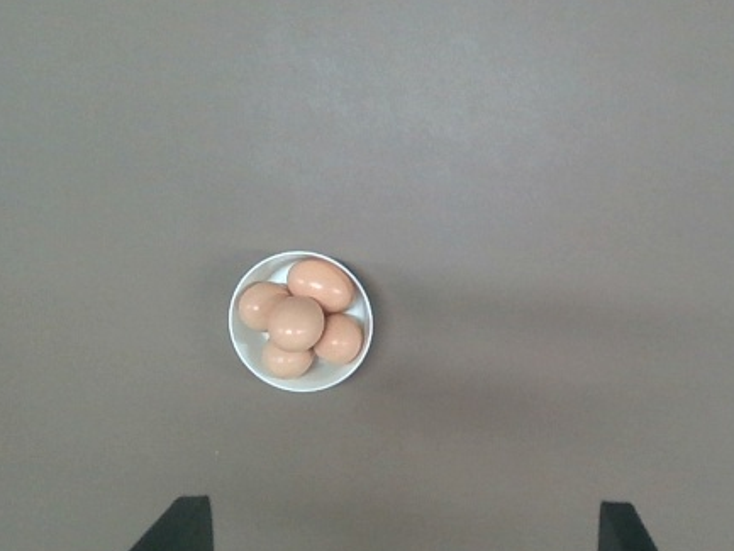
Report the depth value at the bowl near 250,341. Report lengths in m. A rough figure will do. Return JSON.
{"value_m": 0.55}
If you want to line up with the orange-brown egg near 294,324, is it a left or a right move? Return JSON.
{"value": "left"}
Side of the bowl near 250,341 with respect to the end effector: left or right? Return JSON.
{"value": "left"}
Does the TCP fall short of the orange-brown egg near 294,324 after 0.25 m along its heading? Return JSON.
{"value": true}
